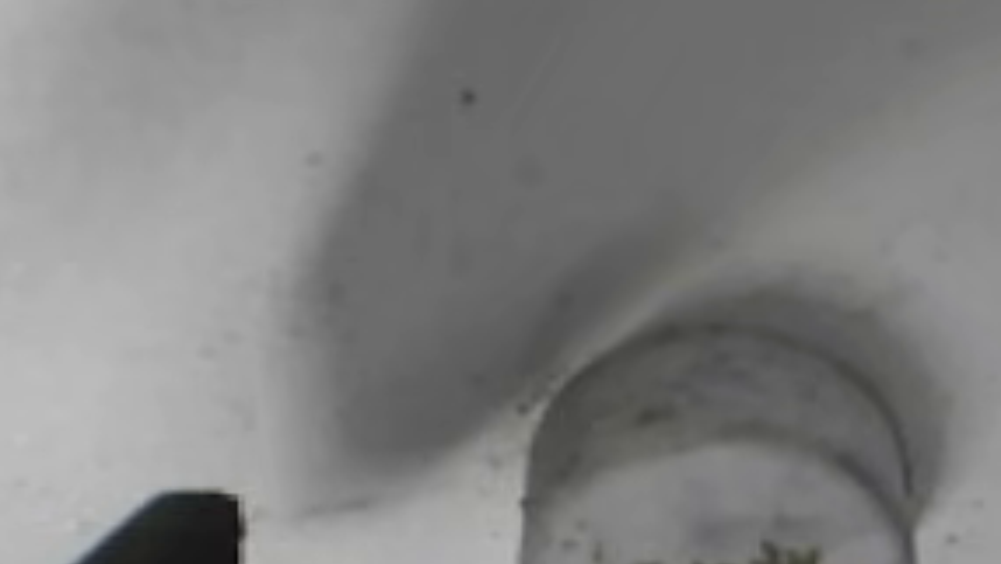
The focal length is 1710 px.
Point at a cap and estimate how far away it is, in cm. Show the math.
Location: (715, 527)
Endpoints: (523, 525), (911, 525)
Size in the image = 911 − 523 = 388 px
True size ≈ 2.7 cm
Depth = focal length × true size ÷ size in the image = 1710 × 2.7 ÷ 388 = 11.9 cm
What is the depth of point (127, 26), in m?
0.11
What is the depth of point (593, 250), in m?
0.12
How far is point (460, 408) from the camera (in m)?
0.13
